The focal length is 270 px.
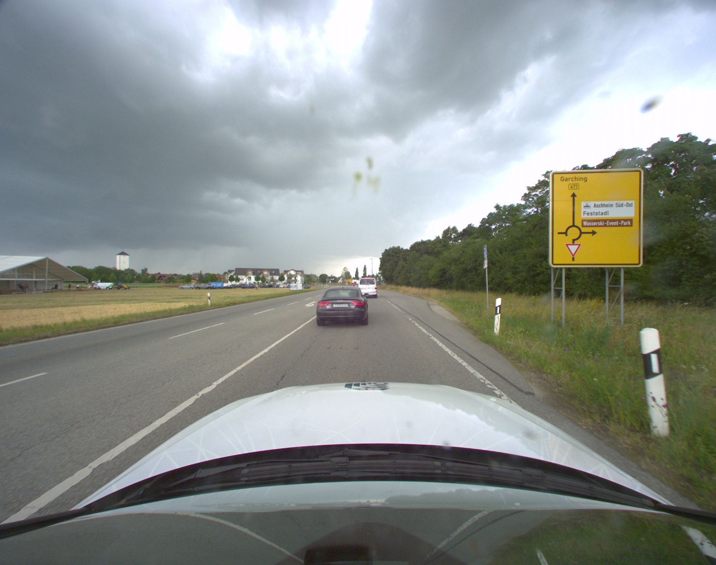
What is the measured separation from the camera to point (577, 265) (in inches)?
321

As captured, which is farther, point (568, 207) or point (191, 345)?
point (568, 207)

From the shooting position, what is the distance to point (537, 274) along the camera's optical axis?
19.9 metres

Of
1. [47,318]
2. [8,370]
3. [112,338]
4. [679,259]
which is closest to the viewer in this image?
[8,370]

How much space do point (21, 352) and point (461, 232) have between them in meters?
59.9

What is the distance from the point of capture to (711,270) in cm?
1113

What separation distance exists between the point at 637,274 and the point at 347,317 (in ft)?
45.1

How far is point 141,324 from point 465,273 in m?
29.2

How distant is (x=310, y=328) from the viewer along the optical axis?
908 cm

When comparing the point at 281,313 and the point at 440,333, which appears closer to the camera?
the point at 440,333

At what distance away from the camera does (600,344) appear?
639 centimetres

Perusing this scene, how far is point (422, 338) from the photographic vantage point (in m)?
7.23

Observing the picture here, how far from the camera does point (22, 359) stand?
584cm

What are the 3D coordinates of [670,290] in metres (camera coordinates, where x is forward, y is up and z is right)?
(10.69, -0.38, 12.27)

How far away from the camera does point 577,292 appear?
14.9 metres

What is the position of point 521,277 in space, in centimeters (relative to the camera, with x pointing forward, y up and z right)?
(1897, 25, 1123)

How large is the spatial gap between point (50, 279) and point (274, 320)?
93.3 metres

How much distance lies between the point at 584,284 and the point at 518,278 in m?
5.40

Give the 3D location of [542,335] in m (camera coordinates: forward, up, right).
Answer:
(7.39, -1.49, 4.95)

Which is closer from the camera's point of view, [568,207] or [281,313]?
[568,207]

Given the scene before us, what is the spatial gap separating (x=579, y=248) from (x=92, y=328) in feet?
55.1

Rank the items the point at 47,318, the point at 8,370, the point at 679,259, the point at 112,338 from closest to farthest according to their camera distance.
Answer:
the point at 8,370 → the point at 112,338 → the point at 679,259 → the point at 47,318

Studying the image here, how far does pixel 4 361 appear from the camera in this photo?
18.8 ft
